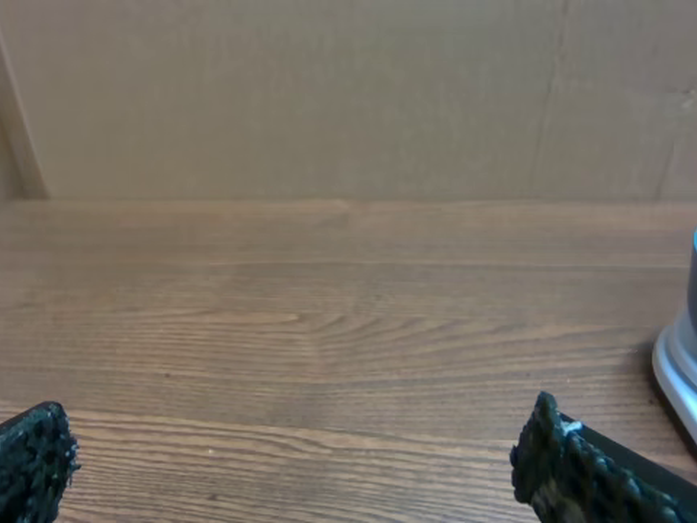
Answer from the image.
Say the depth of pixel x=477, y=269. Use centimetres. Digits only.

46.8

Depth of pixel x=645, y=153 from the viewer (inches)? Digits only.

22.7

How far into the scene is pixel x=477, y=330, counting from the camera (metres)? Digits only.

0.387

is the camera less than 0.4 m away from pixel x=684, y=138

nope

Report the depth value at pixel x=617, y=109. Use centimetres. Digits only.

55.5

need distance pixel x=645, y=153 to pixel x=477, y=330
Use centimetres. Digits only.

35.6

